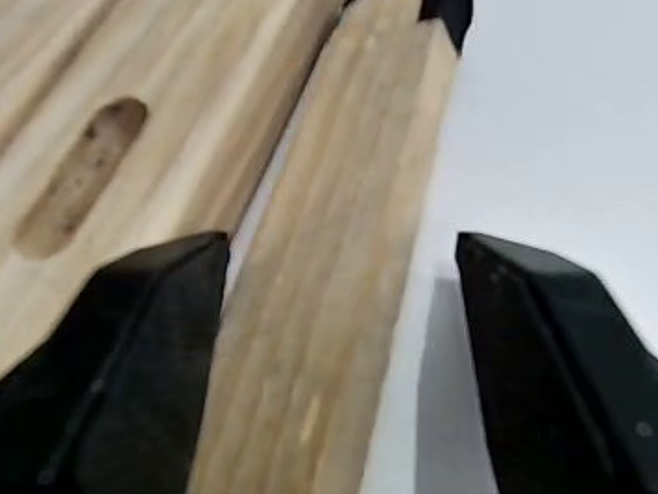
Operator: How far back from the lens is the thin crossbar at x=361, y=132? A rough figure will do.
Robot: Approx. 106 mm.
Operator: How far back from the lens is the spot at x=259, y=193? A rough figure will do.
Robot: Approx. 120 mm.
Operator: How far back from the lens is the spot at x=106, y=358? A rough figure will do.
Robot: Approx. 61 mm.
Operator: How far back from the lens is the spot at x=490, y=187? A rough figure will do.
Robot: Approx. 112 mm.
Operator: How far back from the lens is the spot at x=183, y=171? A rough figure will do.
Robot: Approx. 97 mm.
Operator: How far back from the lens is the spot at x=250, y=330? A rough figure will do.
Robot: Approx. 92 mm.
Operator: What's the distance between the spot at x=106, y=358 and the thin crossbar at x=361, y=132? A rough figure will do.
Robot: Approx. 64 mm.
